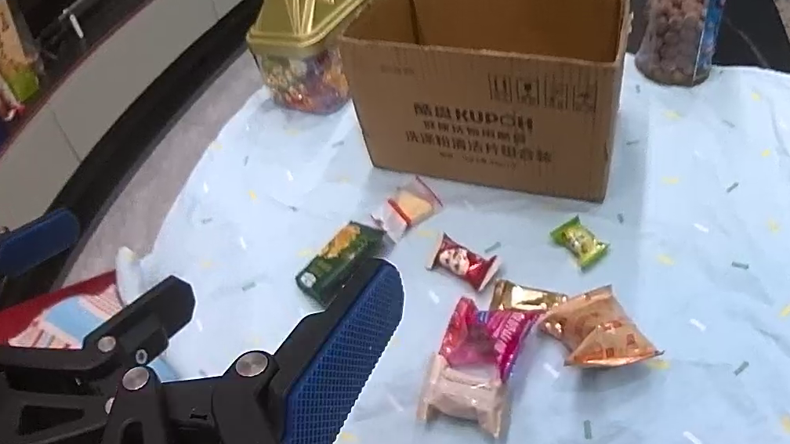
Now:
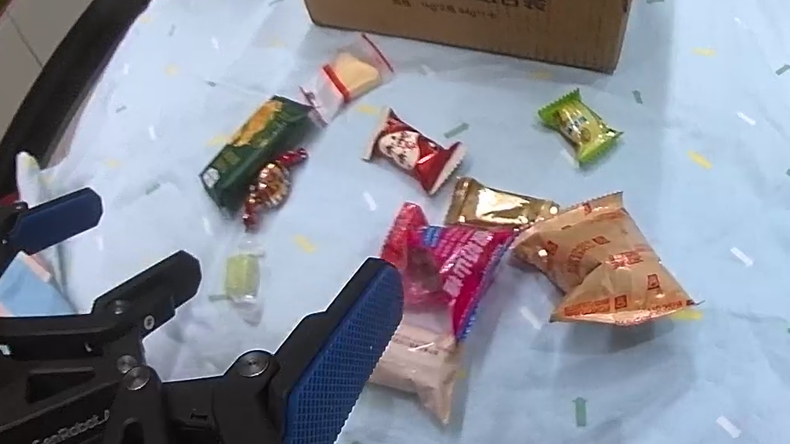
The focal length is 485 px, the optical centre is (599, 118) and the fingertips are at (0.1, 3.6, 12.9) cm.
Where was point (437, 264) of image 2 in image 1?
[488, 334]
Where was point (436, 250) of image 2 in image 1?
[487, 326]
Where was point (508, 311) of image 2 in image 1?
[535, 365]
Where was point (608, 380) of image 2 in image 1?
[605, 408]
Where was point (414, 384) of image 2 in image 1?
[475, 410]
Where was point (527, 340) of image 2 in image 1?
[549, 383]
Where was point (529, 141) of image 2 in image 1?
[545, 253]
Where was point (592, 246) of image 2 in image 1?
[590, 318]
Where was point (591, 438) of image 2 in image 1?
out of view
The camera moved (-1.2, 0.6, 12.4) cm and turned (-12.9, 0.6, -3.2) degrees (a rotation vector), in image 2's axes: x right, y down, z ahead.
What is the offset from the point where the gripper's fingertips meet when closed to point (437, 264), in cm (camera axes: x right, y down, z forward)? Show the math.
Same point in image 1: (488, 334)
Lens distortion: too large to triangulate
Estimated depth ≈ 20.0 cm
Right of the camera ≈ -7.2 cm
Down from the camera ≈ 6.5 cm
From the fingertips = (right, down, depth) − fingertips = (-7.2, 6.5, 20.0) − (0.1, 3.6, 12.9) = (-7.3, 2.9, 7.1) cm
Is that point where the fingertips would close? no
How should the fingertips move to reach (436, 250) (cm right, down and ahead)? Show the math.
Same point in image 1: (487, 326)
Lens distortion: too large to triangulate
Estimated depth ≈ 20.3 cm
Right of the camera ≈ -7.3 cm
Down from the camera ≈ 6.0 cm
From the fingertips = (right, down, depth) − fingertips = (-7.3, 6.0, 20.3) − (0.1, 3.6, 12.9) = (-7.4, 2.4, 7.4) cm
Is that point where the fingertips would close? no
